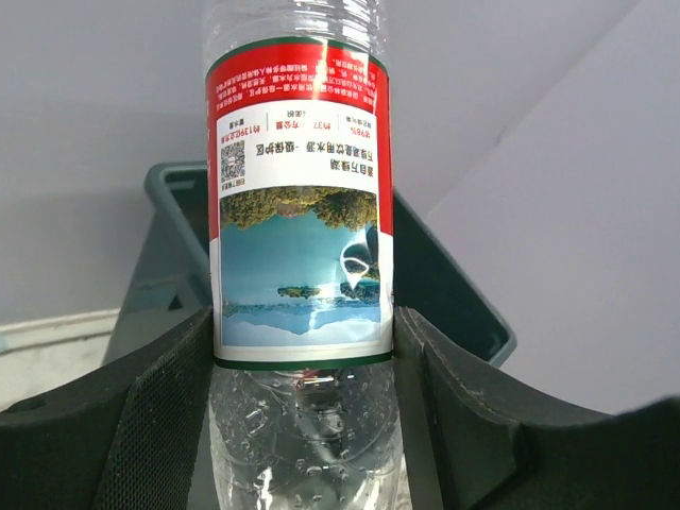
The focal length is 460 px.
At what distance from the camera does pixel (420,165) appear, in centimetres?
77.4 centimeters
At what distance from the camera does pixel (64,273) appear, in centimetres?
51.9 centimeters
At what distance from the camera does pixel (330,411) appear, in centimetres?
12.6 centimeters
At what distance from the camera does pixel (353,51) appear, in centimetres?
13.2 centimeters
At what distance from the camera does pixel (389,305) appear, in centimetres?
13.6 centimeters
